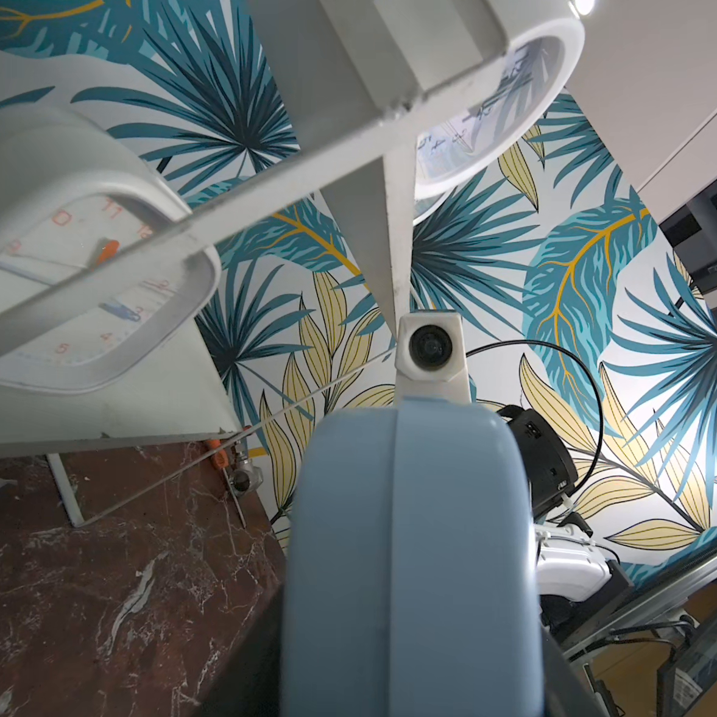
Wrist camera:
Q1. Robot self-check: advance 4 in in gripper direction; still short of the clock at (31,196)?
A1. No.

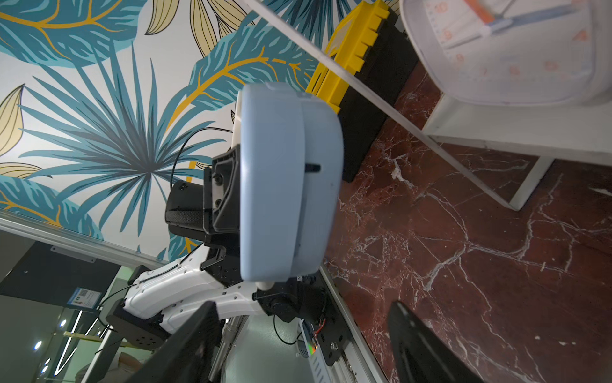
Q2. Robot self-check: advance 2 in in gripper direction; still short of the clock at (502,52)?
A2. Yes.

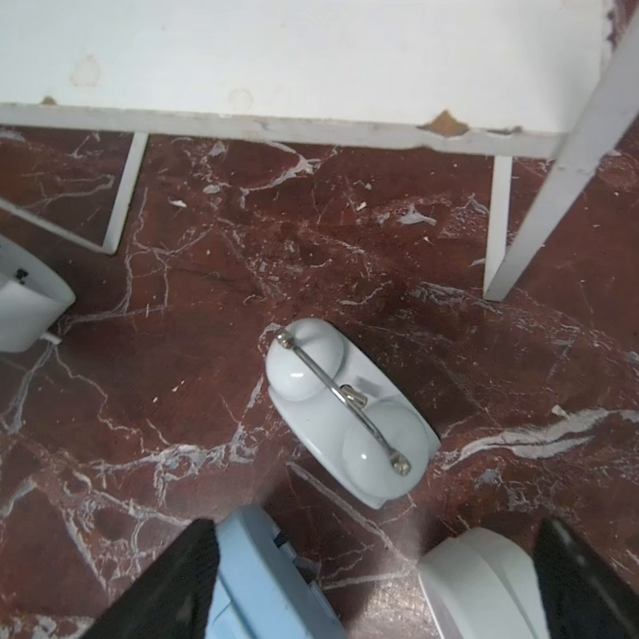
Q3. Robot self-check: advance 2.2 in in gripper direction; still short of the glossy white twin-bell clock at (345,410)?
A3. Yes.

